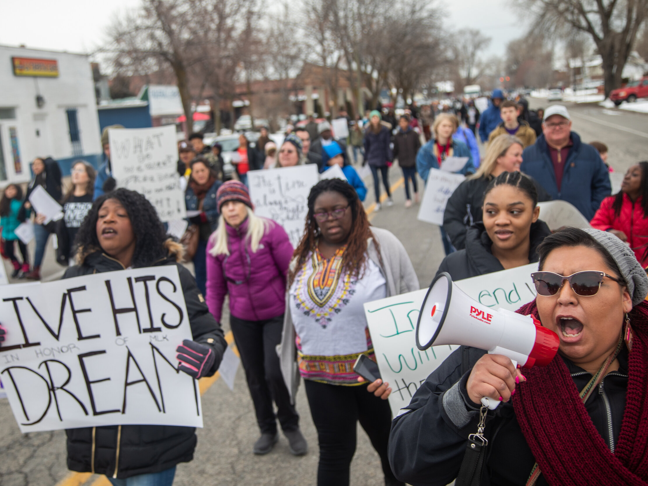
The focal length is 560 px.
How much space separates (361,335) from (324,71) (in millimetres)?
28111

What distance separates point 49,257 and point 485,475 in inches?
419

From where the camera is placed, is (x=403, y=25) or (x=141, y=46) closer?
(x=141, y=46)

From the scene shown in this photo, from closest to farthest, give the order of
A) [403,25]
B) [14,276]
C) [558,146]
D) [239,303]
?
[239,303] < [558,146] < [14,276] < [403,25]

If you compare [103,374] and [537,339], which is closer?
[537,339]

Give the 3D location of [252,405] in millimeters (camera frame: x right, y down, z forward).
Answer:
(-561, 1274, 4389)

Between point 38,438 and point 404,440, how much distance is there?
11.7 ft

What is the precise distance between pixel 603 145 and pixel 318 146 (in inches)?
153

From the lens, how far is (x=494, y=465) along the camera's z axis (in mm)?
1504

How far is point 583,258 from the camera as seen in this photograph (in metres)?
1.53

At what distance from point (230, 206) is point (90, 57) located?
65.1 feet

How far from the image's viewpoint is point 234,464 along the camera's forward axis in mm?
3577

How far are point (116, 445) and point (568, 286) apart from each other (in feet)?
6.81

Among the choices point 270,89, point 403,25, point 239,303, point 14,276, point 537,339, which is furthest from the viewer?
point 270,89

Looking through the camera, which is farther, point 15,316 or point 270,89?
point 270,89

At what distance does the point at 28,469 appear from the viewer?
367cm

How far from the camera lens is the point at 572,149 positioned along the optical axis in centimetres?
463

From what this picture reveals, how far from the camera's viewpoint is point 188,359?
2479 mm

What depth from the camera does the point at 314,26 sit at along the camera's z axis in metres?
26.9

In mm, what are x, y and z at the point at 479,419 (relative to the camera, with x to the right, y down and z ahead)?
(392, 445, 1409)

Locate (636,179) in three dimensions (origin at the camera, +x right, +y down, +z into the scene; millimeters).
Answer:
(2145, -437, 3843)

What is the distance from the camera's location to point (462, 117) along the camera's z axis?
111ft

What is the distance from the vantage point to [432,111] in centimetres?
3977
